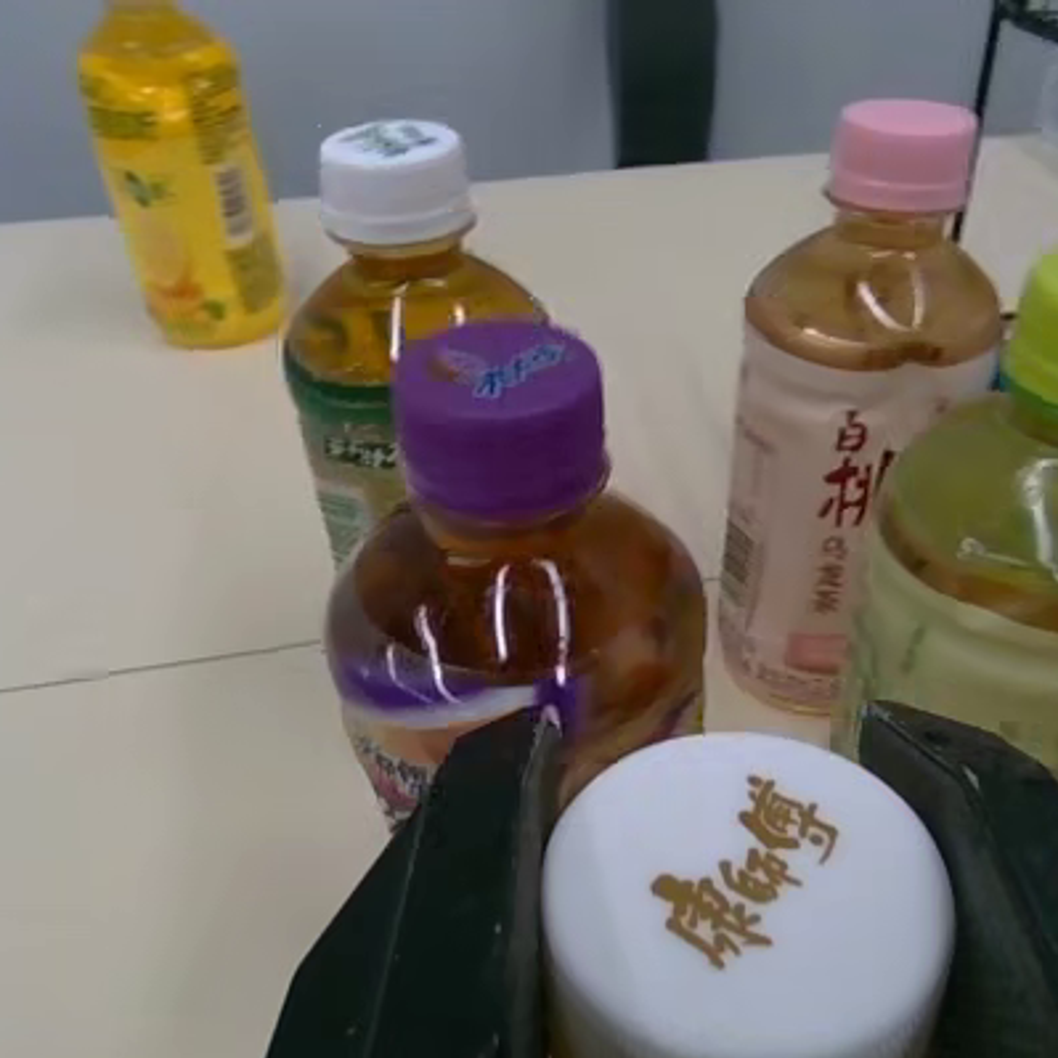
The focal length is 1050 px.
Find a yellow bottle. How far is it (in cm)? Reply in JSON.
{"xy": [160, 80], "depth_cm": 39.5}
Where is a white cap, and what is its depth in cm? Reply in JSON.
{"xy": [751, 902], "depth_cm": 7.6}
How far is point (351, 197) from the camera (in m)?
0.21
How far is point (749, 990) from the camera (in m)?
0.07
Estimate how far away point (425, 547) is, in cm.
15.7
